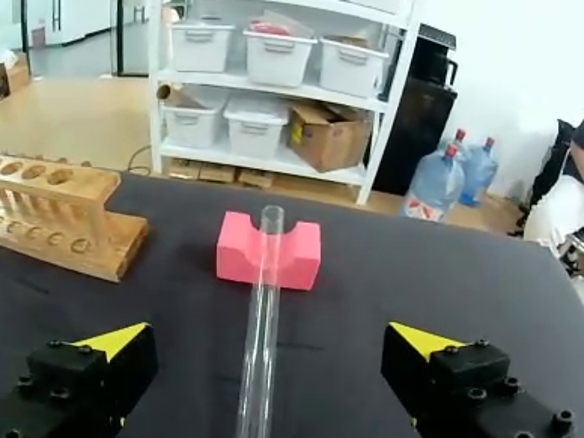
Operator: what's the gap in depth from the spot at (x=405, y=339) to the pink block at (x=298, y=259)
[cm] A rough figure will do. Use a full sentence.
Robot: In this image, the pink block at (x=298, y=259) is behind the spot at (x=405, y=339) by roughly 15 centimeters.
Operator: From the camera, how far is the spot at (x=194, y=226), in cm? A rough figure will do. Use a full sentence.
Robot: The spot at (x=194, y=226) is at a depth of 29 centimeters.
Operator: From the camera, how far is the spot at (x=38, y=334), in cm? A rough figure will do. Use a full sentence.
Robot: From where the picture was taken, the spot at (x=38, y=334) is about 17 centimeters away.
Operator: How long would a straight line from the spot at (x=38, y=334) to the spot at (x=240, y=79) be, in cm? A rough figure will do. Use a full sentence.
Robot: Measured point to point, the spot at (x=38, y=334) and the spot at (x=240, y=79) are 134 centimeters apart.
